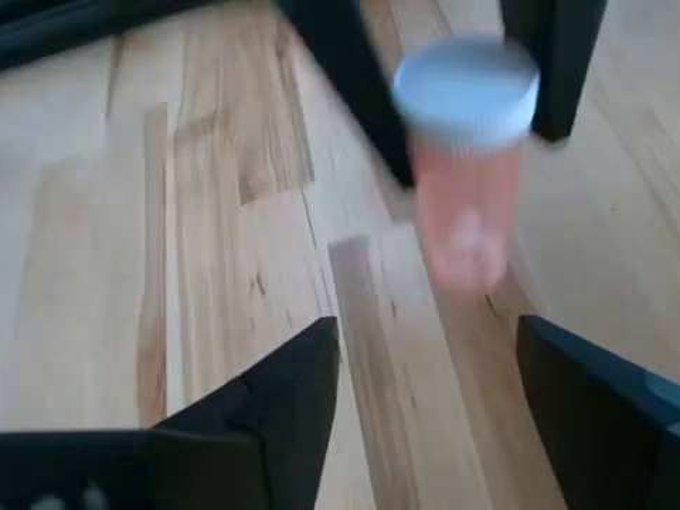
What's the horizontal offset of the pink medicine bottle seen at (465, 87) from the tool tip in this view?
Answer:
0.4 centimeters to the right
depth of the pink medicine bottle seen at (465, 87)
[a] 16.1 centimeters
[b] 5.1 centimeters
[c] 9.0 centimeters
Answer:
c
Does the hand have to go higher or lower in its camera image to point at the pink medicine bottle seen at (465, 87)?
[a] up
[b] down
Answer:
a
